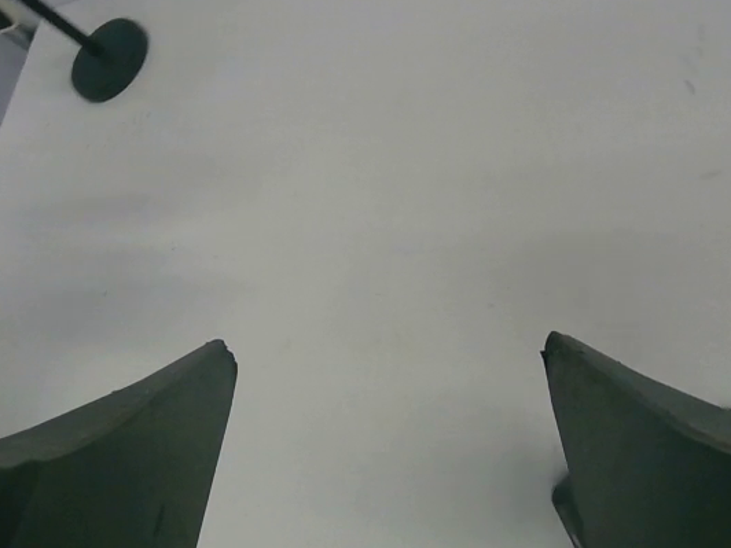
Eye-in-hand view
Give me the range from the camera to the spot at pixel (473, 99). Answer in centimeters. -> 42.3 cm.
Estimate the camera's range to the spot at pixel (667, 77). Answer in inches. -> 14.2 in.
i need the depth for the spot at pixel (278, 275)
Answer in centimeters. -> 44.9 cm.
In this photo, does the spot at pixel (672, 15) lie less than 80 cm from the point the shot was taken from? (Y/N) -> Y.
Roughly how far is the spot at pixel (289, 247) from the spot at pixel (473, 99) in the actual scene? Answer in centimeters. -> 19.2 cm.
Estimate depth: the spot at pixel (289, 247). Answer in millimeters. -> 454 mm.
